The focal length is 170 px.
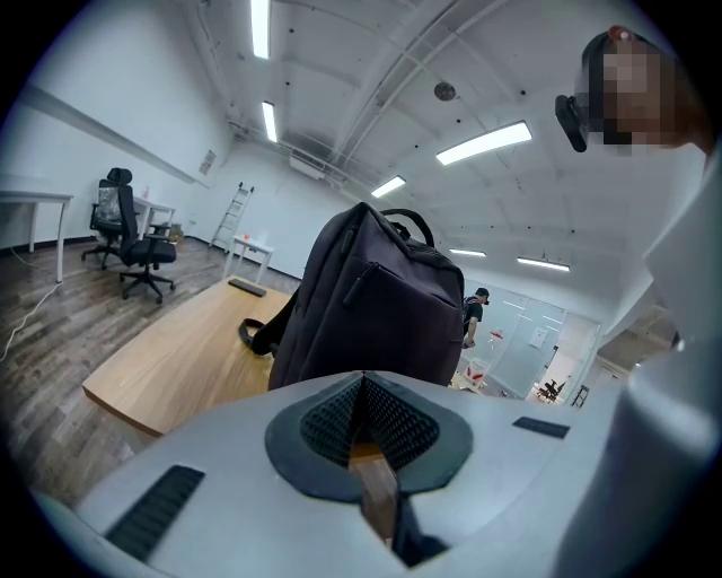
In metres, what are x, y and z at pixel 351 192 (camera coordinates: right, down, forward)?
(-0.287, -2.645, 4.291)

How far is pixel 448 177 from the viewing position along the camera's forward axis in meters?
3.126

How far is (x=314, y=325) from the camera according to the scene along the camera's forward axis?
193mm

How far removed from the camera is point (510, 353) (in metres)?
3.559

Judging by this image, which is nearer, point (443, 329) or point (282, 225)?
point (443, 329)

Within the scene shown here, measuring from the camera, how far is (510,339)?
3.695m

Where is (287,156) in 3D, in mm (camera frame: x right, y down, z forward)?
(-2056, -3664, 3778)

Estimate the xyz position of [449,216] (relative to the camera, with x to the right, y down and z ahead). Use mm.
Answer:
(2658, -2224, 4629)

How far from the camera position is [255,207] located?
3.842m

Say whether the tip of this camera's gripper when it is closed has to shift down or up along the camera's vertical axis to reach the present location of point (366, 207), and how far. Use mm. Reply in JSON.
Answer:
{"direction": "up", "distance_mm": 173}

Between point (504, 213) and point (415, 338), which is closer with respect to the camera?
point (415, 338)

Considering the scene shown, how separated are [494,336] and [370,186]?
15.282 feet

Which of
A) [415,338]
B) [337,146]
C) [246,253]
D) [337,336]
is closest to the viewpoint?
[337,336]

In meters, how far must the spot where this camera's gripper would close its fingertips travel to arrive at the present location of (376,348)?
0.090

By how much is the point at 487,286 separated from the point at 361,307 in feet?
19.892

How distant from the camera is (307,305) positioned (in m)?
0.212

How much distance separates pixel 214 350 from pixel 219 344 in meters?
0.025

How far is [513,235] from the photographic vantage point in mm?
3573

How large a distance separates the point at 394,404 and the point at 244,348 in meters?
0.421

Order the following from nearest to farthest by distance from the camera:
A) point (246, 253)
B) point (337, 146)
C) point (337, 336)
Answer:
point (337, 336)
point (337, 146)
point (246, 253)

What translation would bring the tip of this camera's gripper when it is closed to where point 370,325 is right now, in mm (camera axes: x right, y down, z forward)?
(2, -11, 86)

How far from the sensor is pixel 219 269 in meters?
2.731

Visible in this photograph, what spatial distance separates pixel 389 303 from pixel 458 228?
6165 mm

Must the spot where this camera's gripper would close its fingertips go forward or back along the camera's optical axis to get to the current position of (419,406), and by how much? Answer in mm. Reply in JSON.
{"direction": "back", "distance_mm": 41}

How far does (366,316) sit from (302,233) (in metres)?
4.856

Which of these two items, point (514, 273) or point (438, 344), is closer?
point (438, 344)

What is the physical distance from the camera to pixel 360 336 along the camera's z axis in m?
0.192
